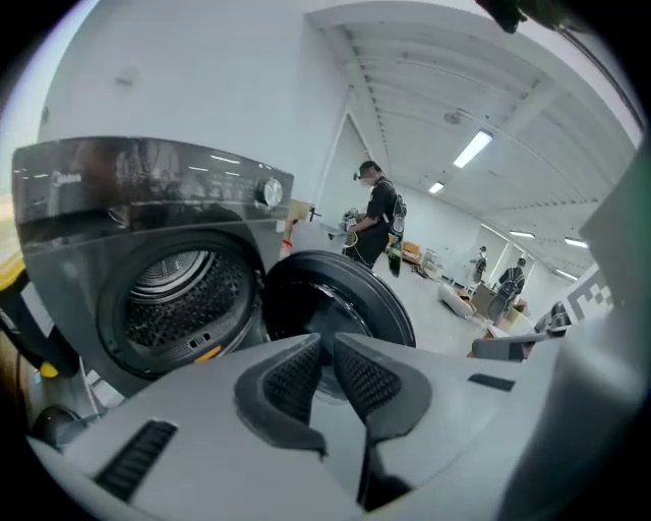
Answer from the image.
1. Where along the depth axis is the spot at column 185, row 264, counting from the camera in meters?
0.22 m
2. please estimate depth for the spot at column 455, row 281
[meters]
4.60 m
3. Need depth of the spot at column 285, row 203 from the camera. [meters]
0.42 m
4. Between the spot at column 233, row 192 and the spot at column 422, row 325, which is nearer the lens?
The spot at column 233, row 192
5. What's the distance between the spot at column 430, row 299 and the spot at column 185, row 264 in meters?
3.74 m
6. From where this photo was taken, how far away is the spot at column 422, row 163 in meters?
3.05 m
7. What's the camera depth reading for the spot at column 430, row 299 in meters?
2.85 m
8. Give the 3D distance separating the spot at column 233, row 192 and the spot at column 422, row 163. [meters]
4.45 m
